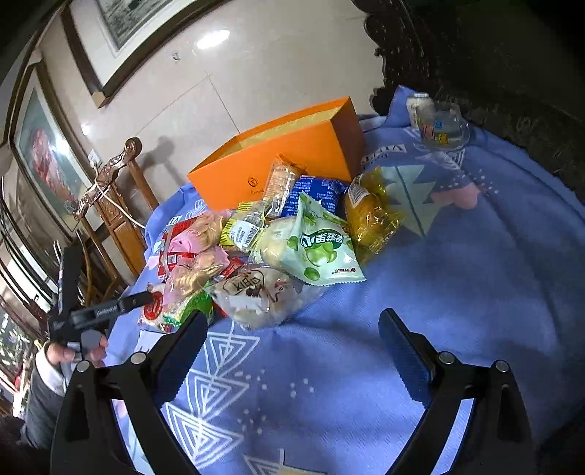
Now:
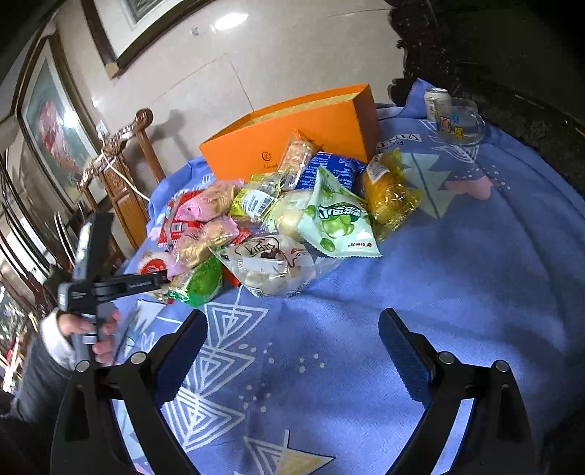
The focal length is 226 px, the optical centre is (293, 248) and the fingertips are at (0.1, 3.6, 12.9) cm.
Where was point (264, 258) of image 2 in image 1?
[248, 296]
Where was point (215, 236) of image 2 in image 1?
[207, 266]
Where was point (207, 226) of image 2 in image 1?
[199, 256]
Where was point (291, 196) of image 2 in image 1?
[276, 224]
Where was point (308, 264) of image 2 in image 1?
[291, 296]
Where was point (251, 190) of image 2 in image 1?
[238, 220]
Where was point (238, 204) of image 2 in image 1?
[226, 235]
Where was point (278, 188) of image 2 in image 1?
[263, 217]
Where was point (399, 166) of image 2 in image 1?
[381, 183]
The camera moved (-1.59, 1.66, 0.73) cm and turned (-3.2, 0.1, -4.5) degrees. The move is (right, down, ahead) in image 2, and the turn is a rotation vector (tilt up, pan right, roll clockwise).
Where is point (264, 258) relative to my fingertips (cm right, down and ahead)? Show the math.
In image 1: (248, 296)
Lens distortion: small
With the camera's turn undone = (248, 296) rotated by (3.2, -0.1, 4.5) degrees = (245, 279)
Disparity in y = 279 - 258 = 21 px
Pixels from centre = 279 - 248 = 31 px
Depth = (focal length * move down - pixels from centre * move ahead) / disparity = (226 * 1.66 - 31 * 0.73) / 21 = (375.16 - 22.63) / 21 = 352.53 / 21 = 16.8 cm
Right of the camera = (x - centre x) * depth / focal length = (264 - 293) * 16.8 / 226 = -2.2 cm
Down from the camera = (y - centre y) * depth / focal length = (258 - 248) * 16.8 / 226 = 0.7 cm
From the fingertips = (right, down, depth) - fingertips = (-2.2, 0.7, 16.8) - (0.1, 3.6, 12.9) = (-2.3, -2.9, 3.9) cm
Between the fingers? no
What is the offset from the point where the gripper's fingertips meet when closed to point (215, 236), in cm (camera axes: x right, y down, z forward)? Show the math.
In image 1: (207, 266)
Lens distortion: too large to triangulate
Estimated depth ~ 26.0 cm
Right of the camera ~ -9.4 cm
Down from the camera ~ -1.5 cm
From the fingertips = (right, down, depth) - fingertips = (-9.4, -1.5, 26.0) - (0.1, 3.6, 12.9) = (-9.5, -5.1, 13.1) cm
Between the fingers? no
